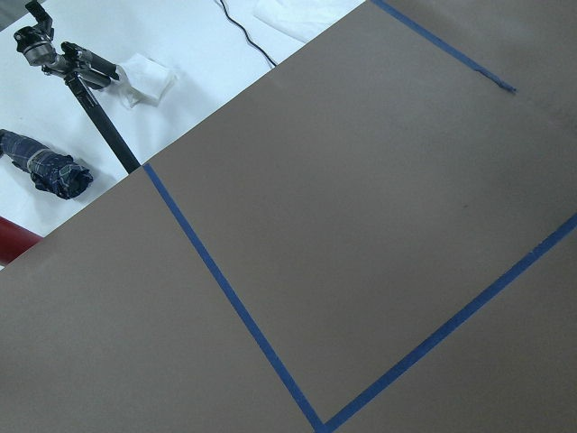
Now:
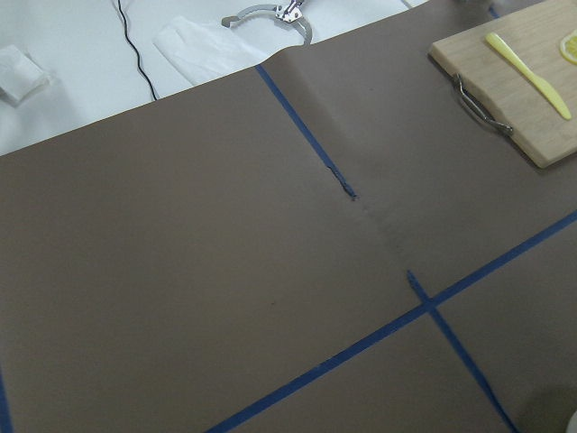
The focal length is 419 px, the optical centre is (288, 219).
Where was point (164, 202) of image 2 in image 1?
[330, 142]
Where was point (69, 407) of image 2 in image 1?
[310, 327]
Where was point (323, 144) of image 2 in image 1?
[464, 51]
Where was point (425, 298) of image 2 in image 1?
out of view
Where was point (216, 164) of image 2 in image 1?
[366, 97]
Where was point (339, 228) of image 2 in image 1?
[508, 124]
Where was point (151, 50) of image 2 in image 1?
[254, 23]
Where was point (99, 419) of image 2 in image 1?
[339, 332]
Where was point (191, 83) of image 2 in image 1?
[301, 41]
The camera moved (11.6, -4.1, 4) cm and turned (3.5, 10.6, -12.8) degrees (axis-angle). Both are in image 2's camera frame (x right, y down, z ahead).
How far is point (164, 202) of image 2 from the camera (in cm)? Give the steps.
Same point in image 1: (330, 142)
Lens distortion: small
Corrected for the turn = (330, 142) rotated by (-3.5, -10.6, 12.8) degrees = (266, 171)
Parallax in x = 266 - 164 = 102 px
Pixels from centre = 266 - 288 = -22 px
Depth = (focal length * move right - pixels from centre * move ahead) / parallax = (419 * 11.6 - (-22) * 4) / 102 = (4860.4 - (-88)) / 102 = 4948.4 / 102 = 48.5 cm
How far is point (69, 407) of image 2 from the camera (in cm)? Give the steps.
Same point in image 1: (310, 327)
Lens distortion: small
Corrected for the turn = (310, 327) rotated by (-3.5, -10.6, 12.8) degrees = (204, 350)
Parallax in x = 204 - 69 = 135 px
Pixels from centre = 204 - 288 = -84 px
Depth = (focal length * move right - pixels from centre * move ahead) / parallax = (419 * 11.6 - (-84) * 4) / 135 = (4860.4 - (-336)) / 135 = 5196.4 / 135 = 38.5 cm
